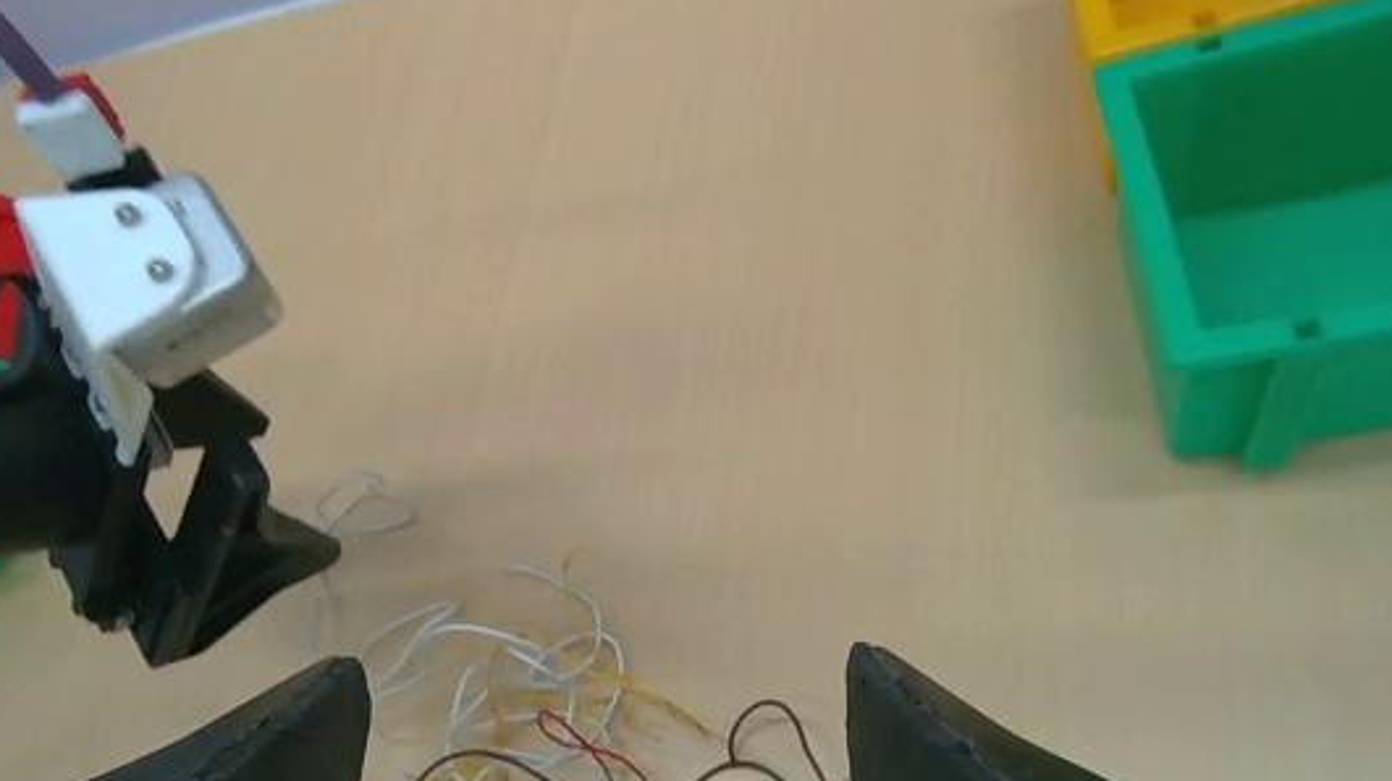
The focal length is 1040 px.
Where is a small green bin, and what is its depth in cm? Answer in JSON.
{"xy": [1296, 150], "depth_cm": 35.4}
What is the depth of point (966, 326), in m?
0.404
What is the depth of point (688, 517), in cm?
41.4
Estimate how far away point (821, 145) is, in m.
0.467
